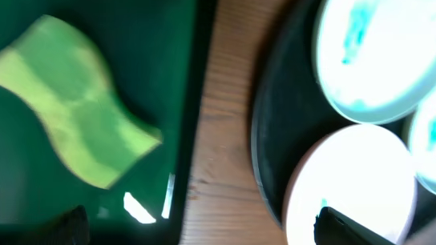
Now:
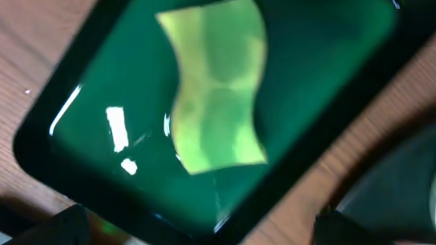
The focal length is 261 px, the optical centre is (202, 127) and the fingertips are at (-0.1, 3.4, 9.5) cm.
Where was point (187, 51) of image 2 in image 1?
[26, 91]
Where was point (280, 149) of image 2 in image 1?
[176, 121]
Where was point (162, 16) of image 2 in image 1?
out of view
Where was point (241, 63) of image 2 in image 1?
[81, 75]
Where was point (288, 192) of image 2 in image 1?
[194, 151]
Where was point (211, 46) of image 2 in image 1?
[45, 76]
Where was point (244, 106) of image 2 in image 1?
[109, 108]
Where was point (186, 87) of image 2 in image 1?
[47, 120]
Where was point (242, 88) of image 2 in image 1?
[97, 95]
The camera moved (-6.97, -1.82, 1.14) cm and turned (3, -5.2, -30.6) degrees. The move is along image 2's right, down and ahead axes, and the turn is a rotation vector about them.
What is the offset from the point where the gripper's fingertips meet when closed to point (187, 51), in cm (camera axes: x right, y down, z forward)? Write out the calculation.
Match in image 1: (26, 91)
Lens distortion: small
With the camera's turn undone = (26, 91) rotated by (-3, 5.2, 30.6) degrees = (96, 32)
Parallax in x = 96 - 187 = -91 px
Pixels from centre = 96 - 202 = -106 px
Depth = (focal length * move right - pixels from centre * move ahead) / parallax = (261 * (-6.97) - (-106) * 1.14) / (-91) = (-1819.17 - (-120.84)) / (-91) = -1698.33 / (-91) = 18.7 cm
Right of the camera = (x - centre x) * depth / focal length = (187 - 202) * 18.7 / 261 = -1.1 cm
Down from the camera = (y - centre y) * depth / focal length = (51 - 127) * 18.7 / 261 = -5.4 cm
From the fingertips = (right, down, depth) - fingertips = (-1.1, -5.4, 18.7) - (-0.1, 3.4, 9.5) = (-1.0, -8.8, 9.2) cm
Would the fingertips close on that exact spot? no
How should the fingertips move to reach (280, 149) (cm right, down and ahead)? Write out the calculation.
Match in image 1: (176, 121)
Lens distortion: small
With the camera's turn undone = (176, 121) rotated by (-3, 5.2, 30.6) degrees = (202, 128)
Parallax in x = 202 - 280 = -78 px
Pixels from centre = 202 - 202 = 0 px
Depth = (focal length * move right - pixels from centre * move ahead) / parallax = (261 * (-6.97) - 0 * 1.14) / (-78) = (-1819.17 - 0) / (-78) = -1819.17 / (-78) = 23.3 cm
Right of the camera = (x - centre x) * depth / focal length = (280 - 202) * 23.3 / 261 = 7.0 cm
Down from the camera = (y - centre y) * depth / focal length = (149 - 127) * 23.3 / 261 = 2.0 cm
From the fingertips = (right, down, depth) - fingertips = (7.0, 2.0, 23.3) - (-0.1, 3.4, 9.5) = (7.1, -1.4, 13.8) cm
Would the fingertips close on that exact spot? no
